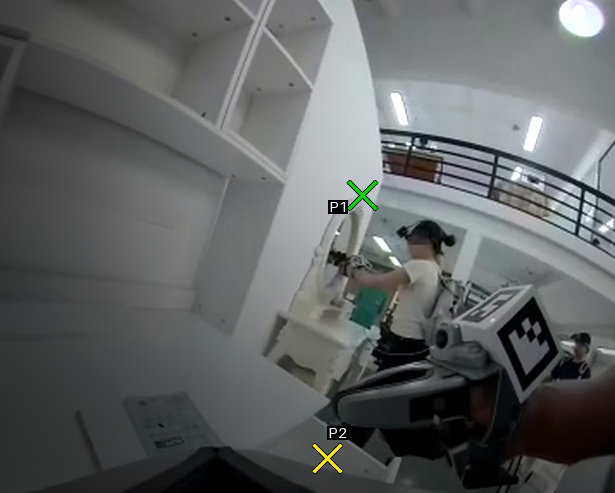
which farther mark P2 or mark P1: mark P1
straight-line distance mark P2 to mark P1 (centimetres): 193
